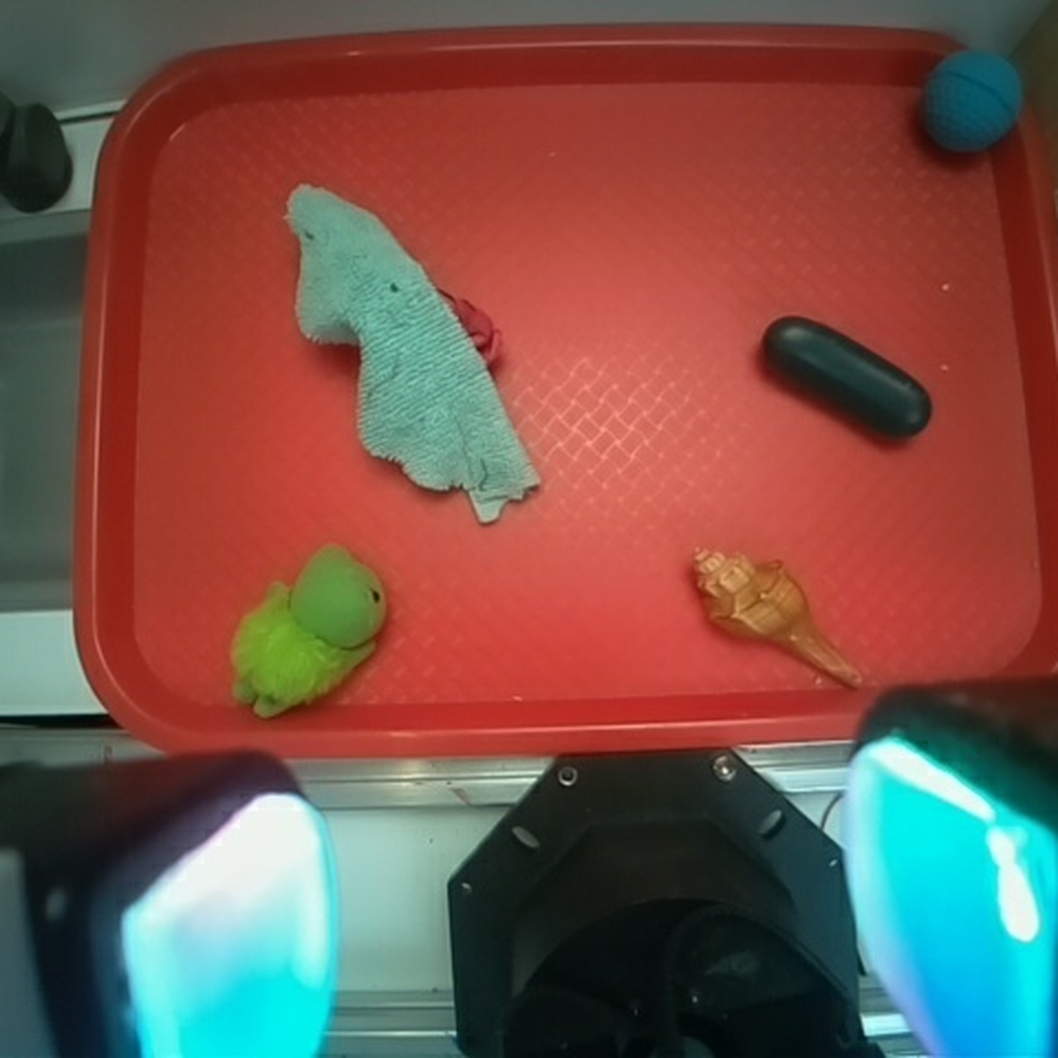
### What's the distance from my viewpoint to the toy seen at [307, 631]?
~26.5 centimeters

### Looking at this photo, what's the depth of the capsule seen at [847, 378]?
~28.2 centimeters

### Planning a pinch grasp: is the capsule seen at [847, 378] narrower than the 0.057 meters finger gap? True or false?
True

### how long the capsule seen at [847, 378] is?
~7.2 centimeters

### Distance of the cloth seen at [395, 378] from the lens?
~25.6 centimeters

